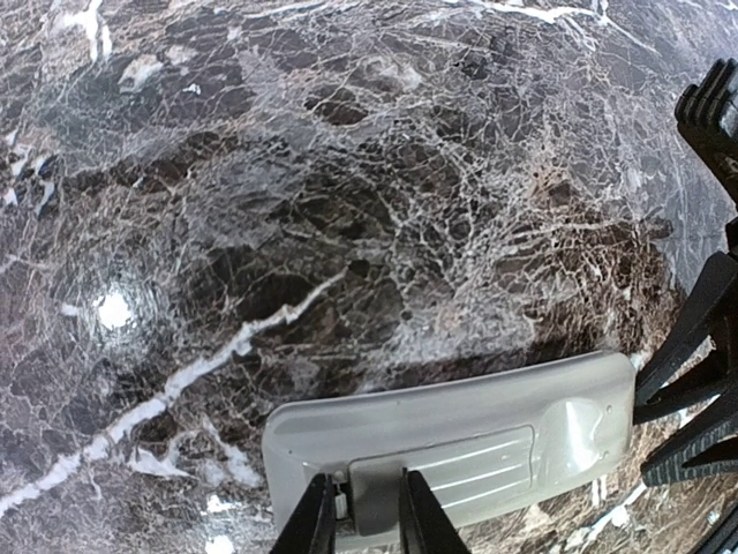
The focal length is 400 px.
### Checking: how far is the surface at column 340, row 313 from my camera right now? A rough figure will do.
Roughly 12 cm.

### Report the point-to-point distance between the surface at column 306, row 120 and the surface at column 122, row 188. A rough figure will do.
Roughly 6 cm.

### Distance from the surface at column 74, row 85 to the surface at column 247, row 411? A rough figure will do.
Roughly 13 cm.

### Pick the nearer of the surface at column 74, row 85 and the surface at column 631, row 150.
The surface at column 74, row 85.

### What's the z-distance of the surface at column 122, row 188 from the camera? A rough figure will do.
Roughly 11 cm.

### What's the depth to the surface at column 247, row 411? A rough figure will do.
Roughly 11 cm.

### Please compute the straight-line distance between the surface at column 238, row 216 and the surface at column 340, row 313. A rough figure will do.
Roughly 4 cm.

